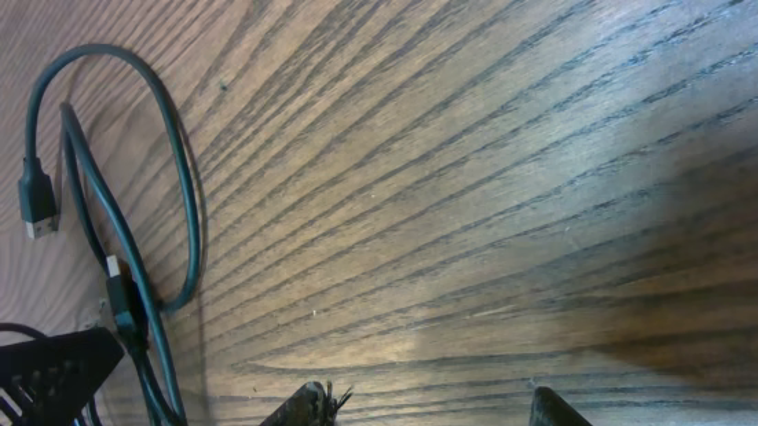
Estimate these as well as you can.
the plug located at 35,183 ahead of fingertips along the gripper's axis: 14.3 cm
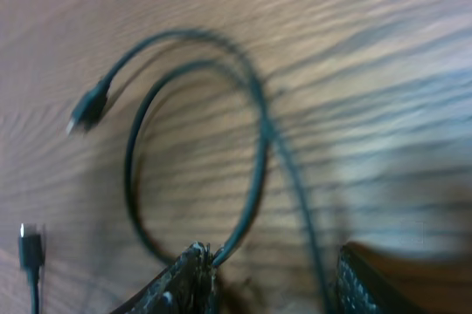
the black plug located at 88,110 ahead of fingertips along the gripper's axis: 10.7 cm
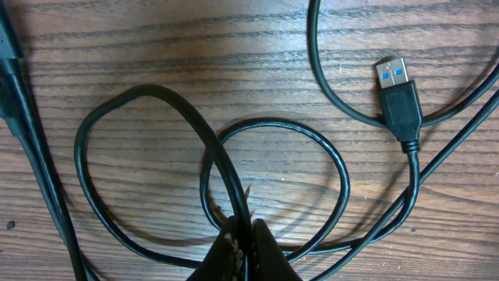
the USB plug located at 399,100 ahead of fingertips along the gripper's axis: 5.2 cm
